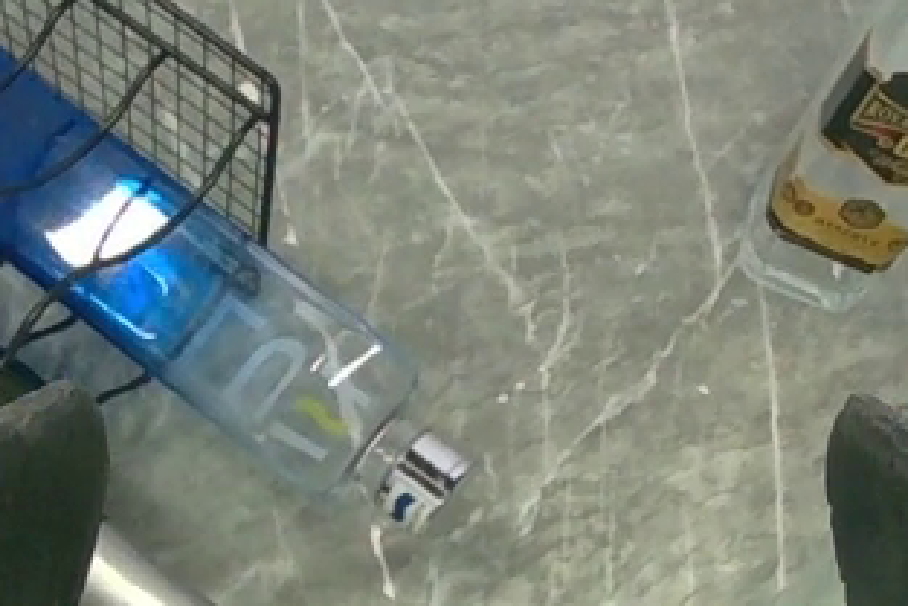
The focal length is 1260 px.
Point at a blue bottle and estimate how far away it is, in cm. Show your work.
Pixel: (213, 314)
Edge pixels: (74, 306), (172, 181)
Size in the image = sqrt((172 - 74)**2 + (306 - 181)**2) = 159 px
True size ~ 5.7 cm
Distance from the camera = focal length * true size / size in the image = 1260 * 5.7 / 159 = 45.2 cm
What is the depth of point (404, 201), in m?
0.581
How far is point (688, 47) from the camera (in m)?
0.683
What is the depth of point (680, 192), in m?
0.624
